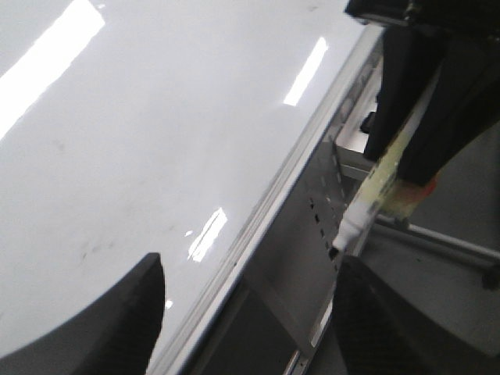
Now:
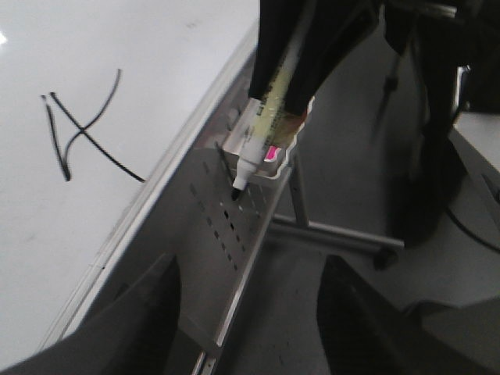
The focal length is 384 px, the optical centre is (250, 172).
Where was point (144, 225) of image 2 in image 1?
[272, 223]
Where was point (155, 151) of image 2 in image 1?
[285, 147]
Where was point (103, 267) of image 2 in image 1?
[235, 264]
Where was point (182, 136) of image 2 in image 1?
[311, 132]
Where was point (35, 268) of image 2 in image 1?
[174, 258]
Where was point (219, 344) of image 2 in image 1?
[313, 345]
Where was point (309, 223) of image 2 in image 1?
[410, 226]
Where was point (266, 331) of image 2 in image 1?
hidden
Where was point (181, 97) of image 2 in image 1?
[311, 90]
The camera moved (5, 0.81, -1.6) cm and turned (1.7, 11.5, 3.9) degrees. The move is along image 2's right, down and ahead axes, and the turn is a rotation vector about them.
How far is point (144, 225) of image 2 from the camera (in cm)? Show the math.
Match in image 1: (272, 223)
Lens distortion: small
Without the rotation = (272, 223) rotated by (-1.7, -11.5, -3.9) degrees = (198, 236)
Parallax in x = 198 - 144 = 54 px
Pixels from centre = 198 - 250 = -52 px
Depth = (focal length * move right - pixels from centre * move ahead) / parallax = (384 * 5 - (-52) * (-1.6)) / 54 = (1920 - 83.2) / 54 = 1836.8 / 54 = 34.0 cm
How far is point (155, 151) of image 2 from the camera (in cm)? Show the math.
Match in image 1: (285, 147)
Lens distortion: small
Without the rotation = (285, 147) rotated by (-1.7, -11.5, -3.9) degrees = (206, 159)
Parallax in x = 206 - 155 = 51 px
Pixels from centre = 206 - 250 = -44 px
Depth = (focal length * move right - pixels from centre * move ahead) / parallax = (384 * 5 - (-44) * (-1.6)) / 51 = (1920 - 70.4) / 51 = 1849.6 / 51 = 36.3 cm
